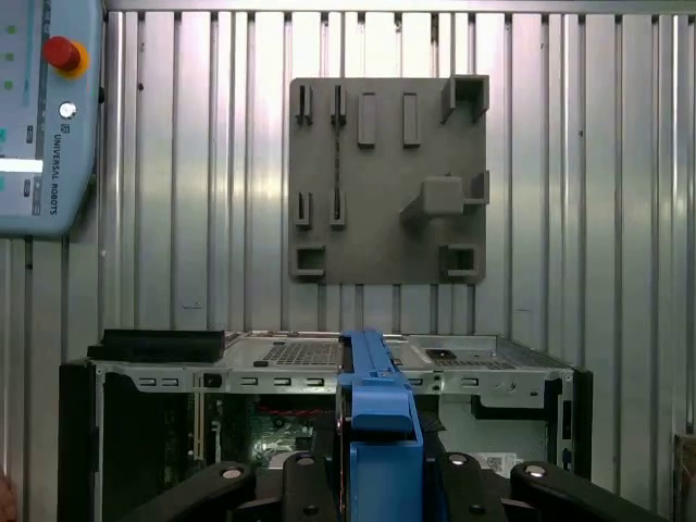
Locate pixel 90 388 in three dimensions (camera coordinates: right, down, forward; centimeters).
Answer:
(-17.3, 8.3, 29.0)

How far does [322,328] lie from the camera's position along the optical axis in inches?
18.26

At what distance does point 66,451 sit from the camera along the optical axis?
286 mm

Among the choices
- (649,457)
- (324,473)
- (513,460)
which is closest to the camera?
(324,473)

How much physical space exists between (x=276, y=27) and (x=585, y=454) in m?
0.486

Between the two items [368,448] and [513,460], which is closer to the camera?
[368,448]

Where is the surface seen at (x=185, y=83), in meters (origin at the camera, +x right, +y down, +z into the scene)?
(-0.173, -0.198, 0.465)

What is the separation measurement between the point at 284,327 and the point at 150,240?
17.2 cm

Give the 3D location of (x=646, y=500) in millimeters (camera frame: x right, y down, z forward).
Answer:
(325, 254, 461)

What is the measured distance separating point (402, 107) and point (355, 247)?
156 mm

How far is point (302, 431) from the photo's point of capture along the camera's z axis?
44.1 centimetres

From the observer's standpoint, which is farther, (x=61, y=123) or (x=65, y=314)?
(x=65, y=314)

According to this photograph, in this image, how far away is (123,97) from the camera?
0.467m

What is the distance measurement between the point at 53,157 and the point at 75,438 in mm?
286

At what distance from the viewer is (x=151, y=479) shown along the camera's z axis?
0.404 m

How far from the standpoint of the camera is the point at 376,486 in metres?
0.124

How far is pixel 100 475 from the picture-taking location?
0.292 m

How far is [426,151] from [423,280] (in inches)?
5.33

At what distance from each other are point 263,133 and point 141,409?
0.297 meters

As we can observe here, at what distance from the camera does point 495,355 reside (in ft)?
1.392

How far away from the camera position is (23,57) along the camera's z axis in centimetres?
43.0

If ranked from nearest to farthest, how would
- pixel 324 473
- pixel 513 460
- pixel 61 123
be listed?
pixel 324 473, pixel 513 460, pixel 61 123
